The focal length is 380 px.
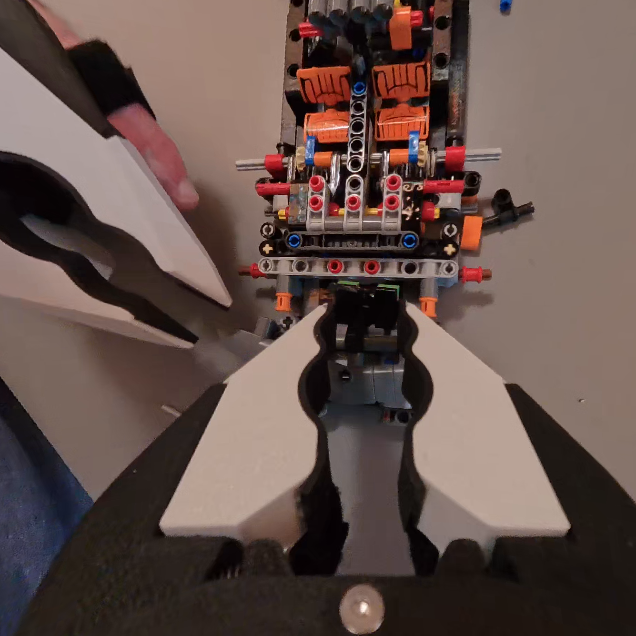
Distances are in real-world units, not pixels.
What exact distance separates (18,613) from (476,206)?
28.0 cm

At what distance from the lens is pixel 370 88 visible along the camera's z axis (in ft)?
0.550

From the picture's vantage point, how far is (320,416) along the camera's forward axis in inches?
7.53

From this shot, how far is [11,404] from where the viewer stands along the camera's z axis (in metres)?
0.249

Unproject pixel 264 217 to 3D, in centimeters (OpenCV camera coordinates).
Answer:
(-2.5, -5.2, 21.2)

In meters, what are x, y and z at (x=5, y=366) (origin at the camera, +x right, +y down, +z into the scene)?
(-0.181, 0.031, 0.254)

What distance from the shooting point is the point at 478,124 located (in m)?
0.182

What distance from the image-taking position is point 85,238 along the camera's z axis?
0.614ft

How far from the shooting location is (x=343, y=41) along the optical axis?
16.5 cm

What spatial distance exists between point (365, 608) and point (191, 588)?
25 millimetres

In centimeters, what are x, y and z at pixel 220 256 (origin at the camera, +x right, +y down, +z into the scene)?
(-4.9, -3.2, 21.8)

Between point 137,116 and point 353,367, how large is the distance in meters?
0.134

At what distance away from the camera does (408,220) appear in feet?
0.502

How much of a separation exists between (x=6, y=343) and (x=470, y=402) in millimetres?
277

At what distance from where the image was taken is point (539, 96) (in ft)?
0.571

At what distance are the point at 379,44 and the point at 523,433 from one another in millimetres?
161

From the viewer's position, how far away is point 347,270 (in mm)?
166
